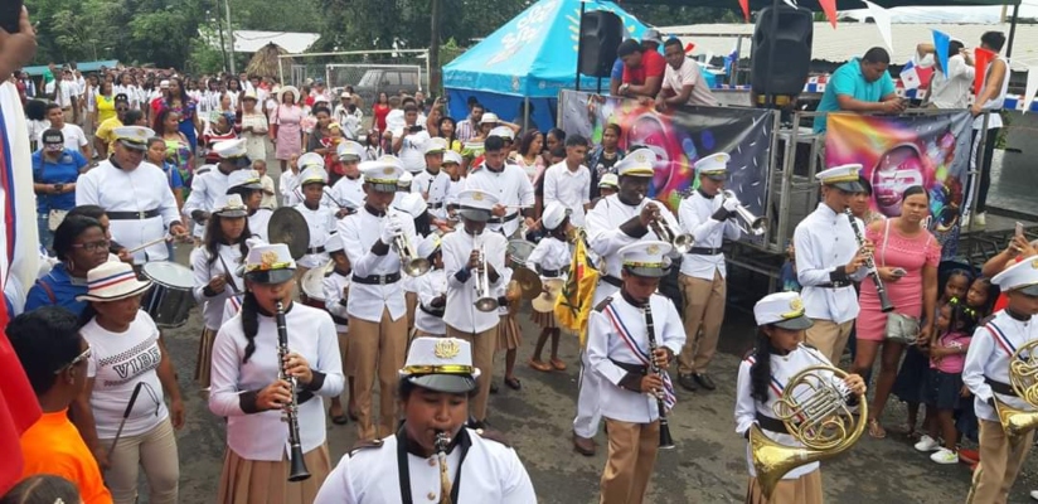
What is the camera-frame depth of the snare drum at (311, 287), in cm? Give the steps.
Opposite edges: (321, 266), (318, 307)
Physical size across the line of sight ≈ 35.7 cm
Size in pixels = √((321 − 318)² + (307 − 266)²) = 41 px
Focal length ≈ 800 px
Depth = focal length × physical size ÷ size in pixels = 800 × 35.7 ÷ 41 = 696.6 cm
